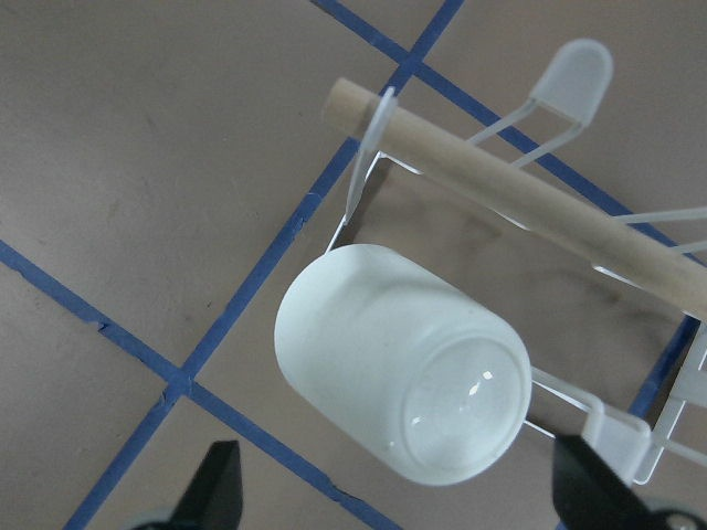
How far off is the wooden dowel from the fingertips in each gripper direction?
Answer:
Right: 0.015 m, up: 0.089 m and back: 0.004 m
